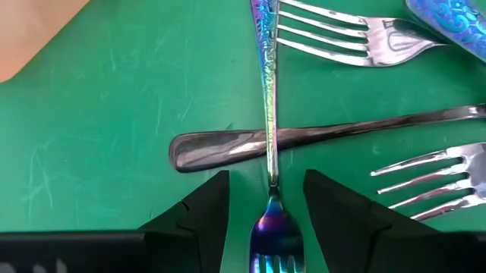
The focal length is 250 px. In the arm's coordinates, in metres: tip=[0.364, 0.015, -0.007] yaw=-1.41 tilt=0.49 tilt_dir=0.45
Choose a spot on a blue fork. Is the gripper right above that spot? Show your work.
Blue fork: pixel (267, 114)
Going straight down, the gripper lands at: (268, 181)
Error right in the image ≈ 0.000 m
Error up in the image ≈ 0.029 m
Image right, in the arm's axes = (cos(yaw), sin(yaw)) = (cos(-1.41), sin(-1.41)) = (0.160, -0.987)
Image up, in the arm's axes = (-sin(yaw), cos(yaw)) = (0.987, 0.160)
Move = error right · image right + error up · image up = 0.000 · (0.160, -0.987) + 0.029 · (0.987, 0.160) = (0.029, 0.005) m
Goal = tip + move = (0.364, 0.015) + (0.029, 0.005) = (0.393, 0.020) m
Distance to move = √(0.029² + 0.005²) = 0.029 m
Lined up (within 0.02 m)? 0.029 ≥ 0.02, so no
